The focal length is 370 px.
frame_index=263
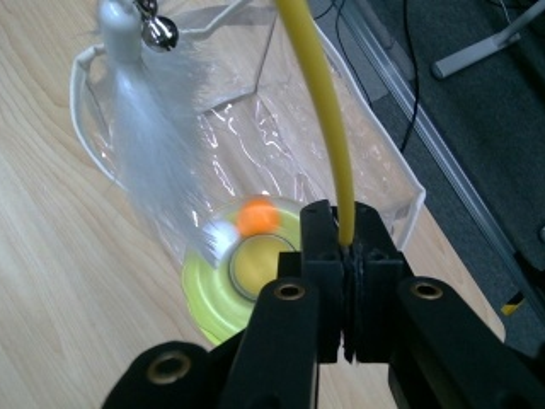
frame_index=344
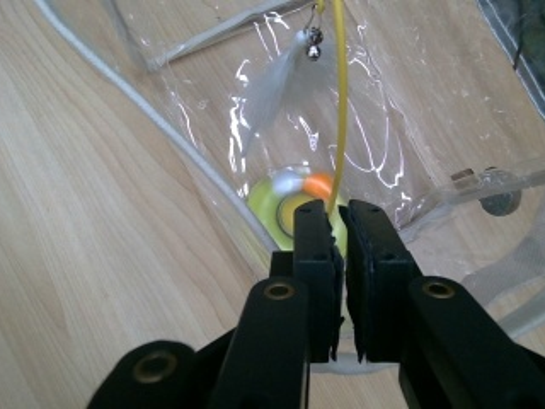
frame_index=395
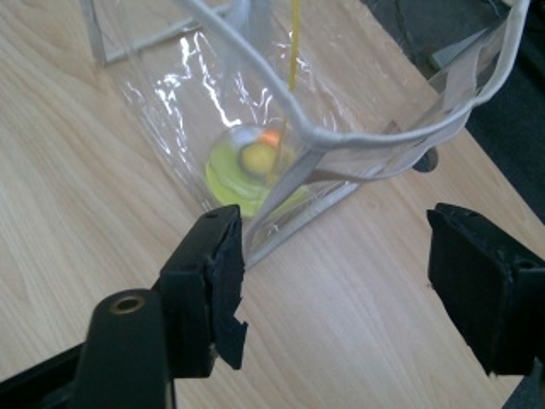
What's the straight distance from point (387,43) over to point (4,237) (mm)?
About 456 mm.
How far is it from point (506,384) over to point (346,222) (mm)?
About 231 mm.
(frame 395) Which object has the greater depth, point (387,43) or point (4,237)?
Point (387,43).
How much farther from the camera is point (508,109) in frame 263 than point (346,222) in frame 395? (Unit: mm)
1102 mm.
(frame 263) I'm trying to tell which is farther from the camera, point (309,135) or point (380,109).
Point (380,109).
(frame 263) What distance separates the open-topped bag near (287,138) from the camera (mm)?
About 508 mm.
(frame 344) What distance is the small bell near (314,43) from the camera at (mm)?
About 342 mm.
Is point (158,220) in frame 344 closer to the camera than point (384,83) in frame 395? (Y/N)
Y.
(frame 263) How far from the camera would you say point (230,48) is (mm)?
About 515 mm.
